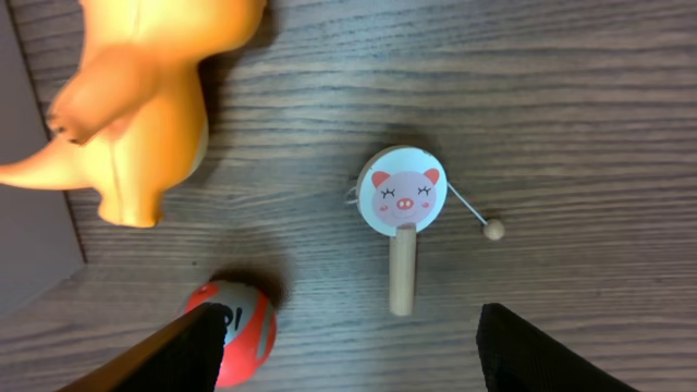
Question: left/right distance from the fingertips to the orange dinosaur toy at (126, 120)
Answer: left: 8.8 cm

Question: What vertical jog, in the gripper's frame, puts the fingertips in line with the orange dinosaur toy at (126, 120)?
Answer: up: 4.0 cm

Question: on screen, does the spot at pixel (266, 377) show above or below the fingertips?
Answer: below

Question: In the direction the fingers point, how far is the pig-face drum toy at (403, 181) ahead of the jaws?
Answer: about 9.4 cm

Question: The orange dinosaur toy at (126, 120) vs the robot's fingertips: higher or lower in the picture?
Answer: higher

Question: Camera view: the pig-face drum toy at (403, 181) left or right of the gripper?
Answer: right

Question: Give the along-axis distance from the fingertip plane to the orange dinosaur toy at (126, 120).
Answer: about 6.8 cm

